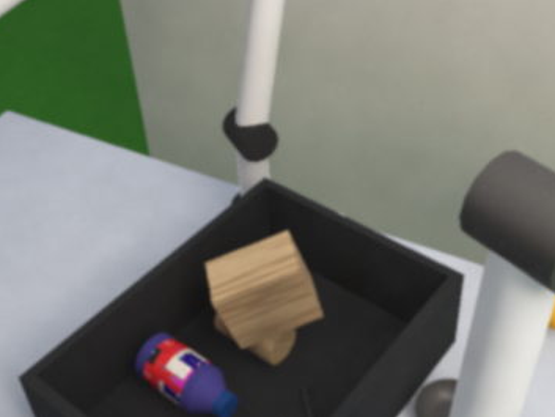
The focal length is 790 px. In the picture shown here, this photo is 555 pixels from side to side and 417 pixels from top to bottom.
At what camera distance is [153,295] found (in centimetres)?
94.7

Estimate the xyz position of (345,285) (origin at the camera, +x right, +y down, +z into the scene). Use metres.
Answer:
(0.090, 0.102, 1.057)

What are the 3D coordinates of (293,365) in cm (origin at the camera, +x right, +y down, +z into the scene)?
(1.9, 19.0, 97.4)

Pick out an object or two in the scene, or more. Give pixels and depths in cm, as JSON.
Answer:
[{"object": "bottle", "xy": [184, 376], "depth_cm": 90.4}, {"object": "block", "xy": [263, 290], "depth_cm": 87.5}]

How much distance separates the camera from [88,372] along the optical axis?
0.91 meters

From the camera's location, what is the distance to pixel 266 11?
943 mm

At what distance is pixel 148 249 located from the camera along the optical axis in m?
1.14

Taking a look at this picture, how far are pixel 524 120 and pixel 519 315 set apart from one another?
0.91 metres

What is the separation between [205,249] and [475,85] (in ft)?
1.98

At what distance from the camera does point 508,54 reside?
49.74 inches

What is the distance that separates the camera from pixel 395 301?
1.00m

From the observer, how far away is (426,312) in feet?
2.87

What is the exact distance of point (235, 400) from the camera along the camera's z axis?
2.968 ft
